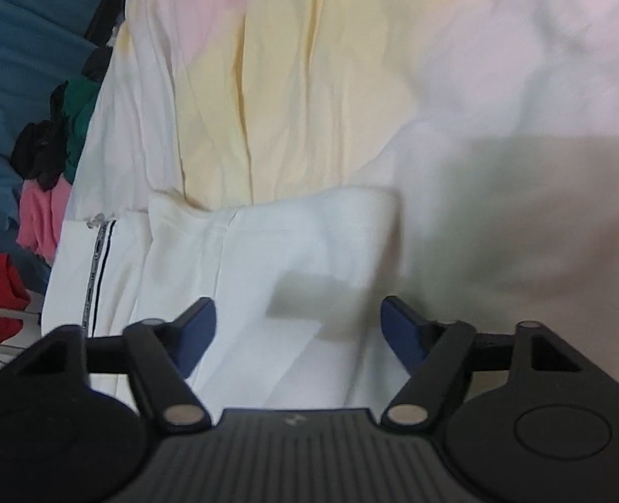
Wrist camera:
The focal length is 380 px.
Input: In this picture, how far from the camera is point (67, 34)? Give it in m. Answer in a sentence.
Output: The z-distance from the camera to point (67, 34) is 1.086m.
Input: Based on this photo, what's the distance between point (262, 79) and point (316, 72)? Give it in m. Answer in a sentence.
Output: The estimated distance from point (316, 72) to point (262, 79) is 0.053m.
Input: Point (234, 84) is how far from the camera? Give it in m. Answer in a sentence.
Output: Looking through the camera, point (234, 84) is about 0.263m away.
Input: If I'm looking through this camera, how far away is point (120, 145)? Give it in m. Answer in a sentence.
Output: Looking through the camera, point (120, 145) is about 0.389m away.
